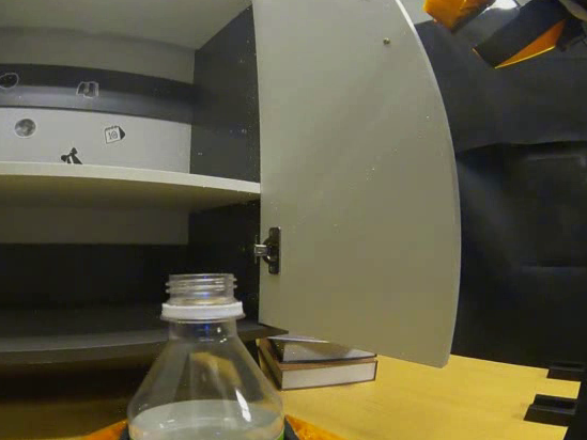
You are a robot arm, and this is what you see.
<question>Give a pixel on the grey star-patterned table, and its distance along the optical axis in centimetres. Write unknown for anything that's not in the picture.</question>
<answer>unknown</answer>
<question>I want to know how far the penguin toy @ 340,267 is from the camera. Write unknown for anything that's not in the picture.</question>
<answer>unknown</answer>
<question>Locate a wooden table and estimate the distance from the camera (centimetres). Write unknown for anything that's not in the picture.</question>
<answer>458,415, 37.3 cm</answer>
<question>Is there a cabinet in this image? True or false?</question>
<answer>True</answer>
